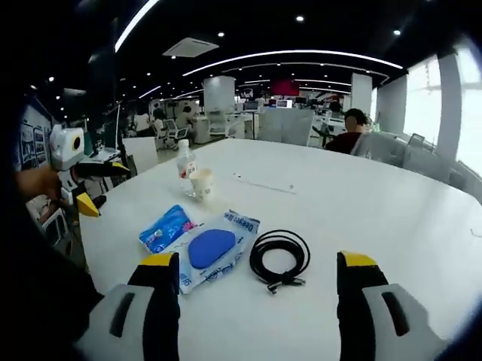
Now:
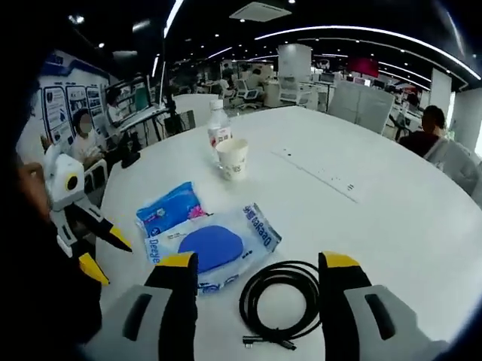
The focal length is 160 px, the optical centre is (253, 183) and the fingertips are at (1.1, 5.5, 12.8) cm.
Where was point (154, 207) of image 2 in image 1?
[153, 229]
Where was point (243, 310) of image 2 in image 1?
[255, 271]
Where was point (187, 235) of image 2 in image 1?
[191, 242]
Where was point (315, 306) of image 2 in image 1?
[300, 253]
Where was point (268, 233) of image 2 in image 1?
[249, 222]
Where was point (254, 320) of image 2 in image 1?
[267, 272]
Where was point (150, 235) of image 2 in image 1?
[155, 253]
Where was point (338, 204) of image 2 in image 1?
[286, 198]
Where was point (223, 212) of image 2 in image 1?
[209, 221]
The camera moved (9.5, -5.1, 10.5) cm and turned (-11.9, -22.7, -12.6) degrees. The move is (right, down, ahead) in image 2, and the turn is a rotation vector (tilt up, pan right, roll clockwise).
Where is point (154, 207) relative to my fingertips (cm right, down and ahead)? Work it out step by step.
In image 1: (153, 229)
Lens distortion: noticeable, but triangulation still works here
With the camera's turn undone = (153, 229) rotated by (11.9, 22.7, 12.6) degrees = (225, 178)
Parallax in x = 225 - 154 = 71 px
Pixels from centre = 225 - 253 = -28 px
Depth = (focal length * move right - pixels from centre * move ahead) / parallax = (160 * 9.5 - (-28) * 10.5) / 71 = (1520 - (-294)) / 71 = 1814 / 71 = 25.5 cm
Right of the camera ≈ -18.6 cm
Down from the camera ≈ 4.4 cm
Offset = (right, down, depth) - fingertips = (-18.6, 4.4, 25.5) - (1.1, 5.5, 12.8) = (-19.7, -1.1, 12.7) cm
Between the fingers? no
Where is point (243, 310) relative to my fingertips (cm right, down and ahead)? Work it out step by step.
In image 1: (255, 271)
Lens distortion: too large to triangulate
Estimated depth ≈ 15.8 cm
Right of the camera ≈ -1.3 cm
Down from the camera ≈ 16.3 cm
Offset = (right, down, depth) - fingertips = (-1.3, 16.3, 15.8) - (1.1, 5.5, 12.8) = (-2.4, 10.8, 3.0) cm
Between the fingers? no
